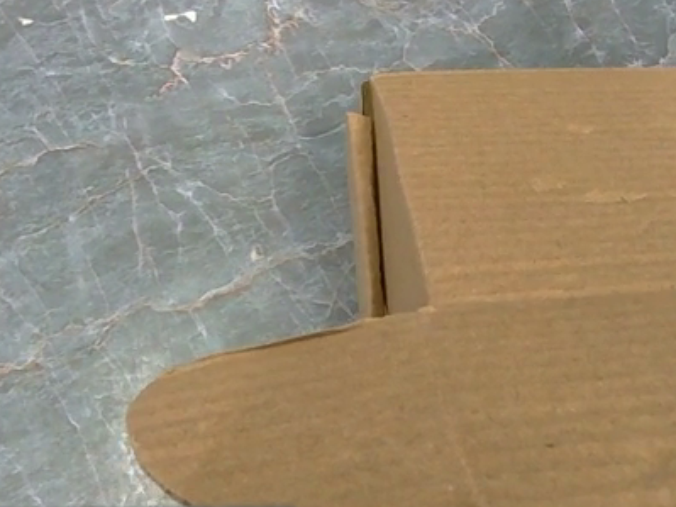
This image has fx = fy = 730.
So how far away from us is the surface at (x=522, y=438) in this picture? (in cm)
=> around 8.0 cm
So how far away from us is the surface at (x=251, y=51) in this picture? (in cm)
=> around 22.8 cm
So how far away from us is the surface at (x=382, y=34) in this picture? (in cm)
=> around 23.0 cm
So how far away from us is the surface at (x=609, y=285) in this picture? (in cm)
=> around 10.5 cm
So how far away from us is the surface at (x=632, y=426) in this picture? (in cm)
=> around 8.0 cm
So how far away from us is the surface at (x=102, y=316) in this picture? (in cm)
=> around 21.7 cm
